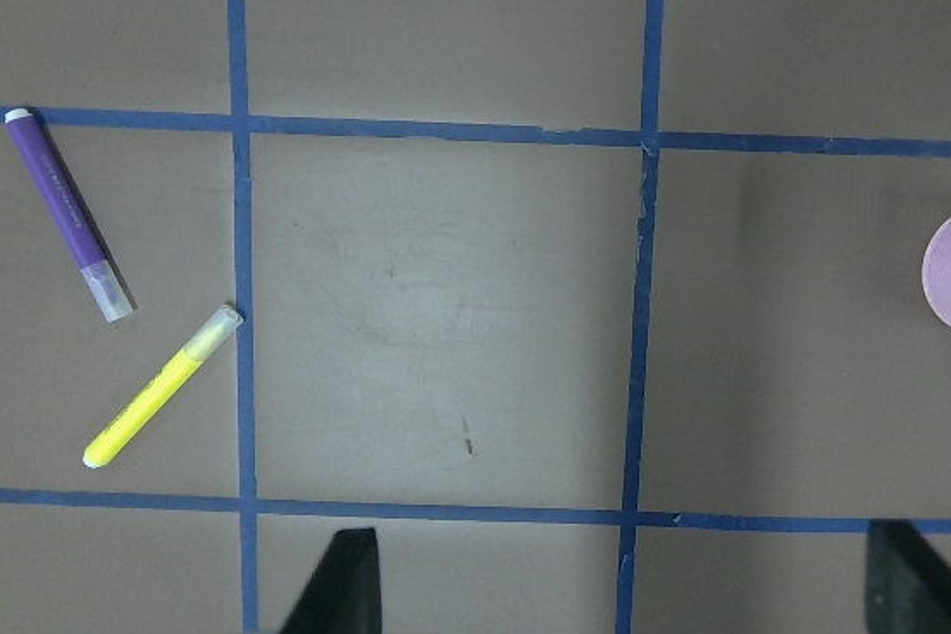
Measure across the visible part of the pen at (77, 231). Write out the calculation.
Physical size ≈ 13.2 cm
Edge pixels: (16, 110), (120, 316)
Size in pixels = √((120 - 16)² + (316 - 110)²) = 231 px
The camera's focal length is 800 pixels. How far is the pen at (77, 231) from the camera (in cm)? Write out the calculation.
Distance from the camera = focal length × physical size / size in pixels = 800 × 13.2 / 231 = 45.7 cm
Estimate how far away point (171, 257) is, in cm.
48.2
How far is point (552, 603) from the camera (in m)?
0.52
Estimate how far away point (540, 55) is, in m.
0.46
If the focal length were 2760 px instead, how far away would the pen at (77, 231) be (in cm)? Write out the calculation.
Distance from the camera = focal length × physical size / size in pixels = 2760 × 13.2 / 231 = 157.7 cm
